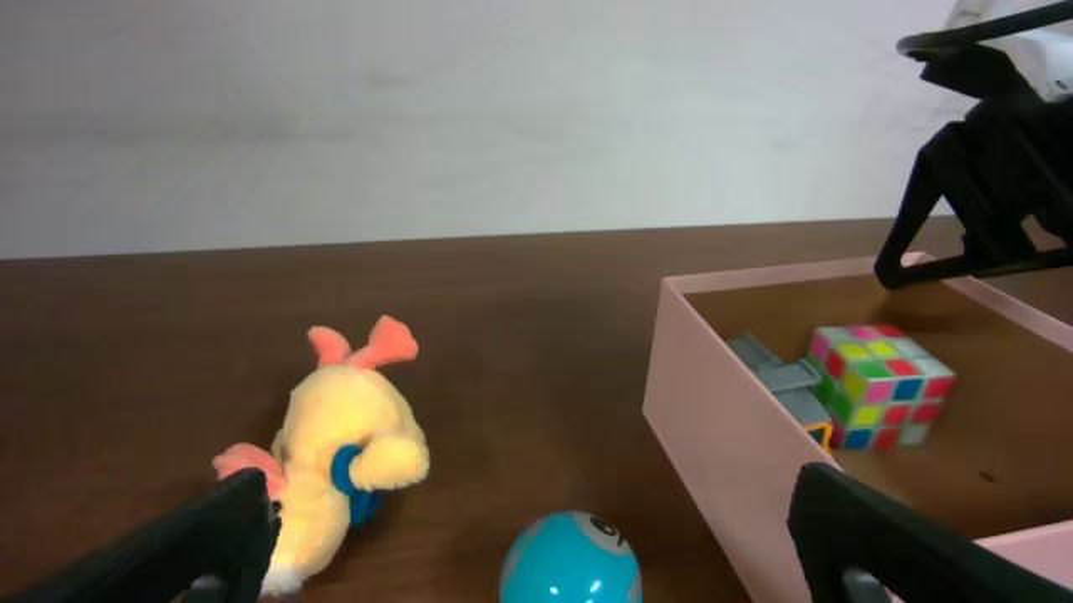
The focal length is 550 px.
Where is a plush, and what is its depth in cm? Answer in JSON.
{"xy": [347, 446], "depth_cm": 26.7}
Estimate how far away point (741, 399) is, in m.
0.250
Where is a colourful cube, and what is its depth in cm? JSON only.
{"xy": [884, 386], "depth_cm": 31.4}
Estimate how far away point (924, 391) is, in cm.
31.9
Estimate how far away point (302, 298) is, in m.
0.499
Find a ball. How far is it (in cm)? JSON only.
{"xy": [572, 561], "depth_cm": 20.7}
